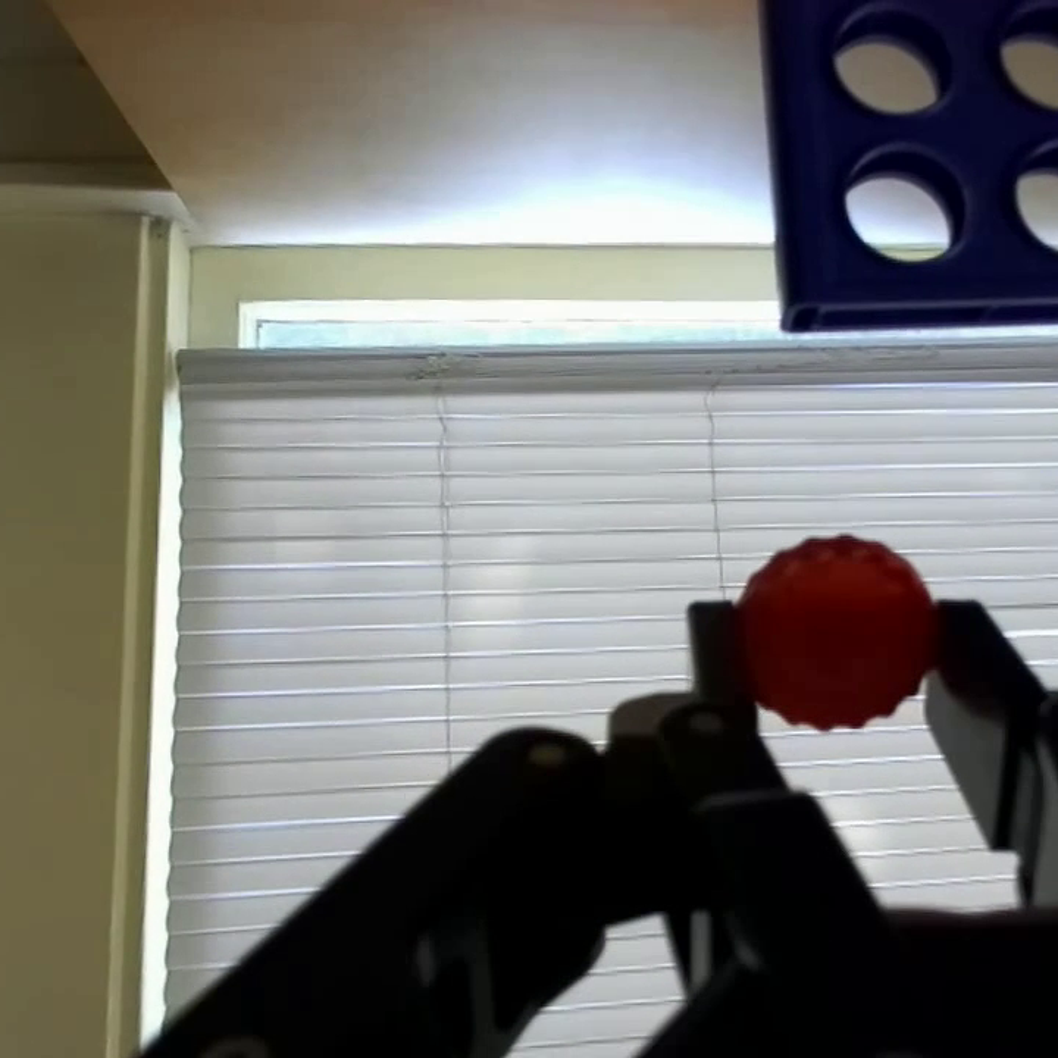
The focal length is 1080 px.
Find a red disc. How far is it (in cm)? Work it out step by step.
Location: (833, 604)
Edges: (831, 539), (843, 725)
Size in pixels = √((843 - 831)² + (725 - 539)²) = 186 px
Physical size ≈ 2.9 cm
Distance = focal length × physical size / size in pixels = 1080 × 2.9 / 186 = 16.8 cm
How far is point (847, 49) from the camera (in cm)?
22.8
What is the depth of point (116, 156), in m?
0.736
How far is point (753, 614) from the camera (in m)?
0.162
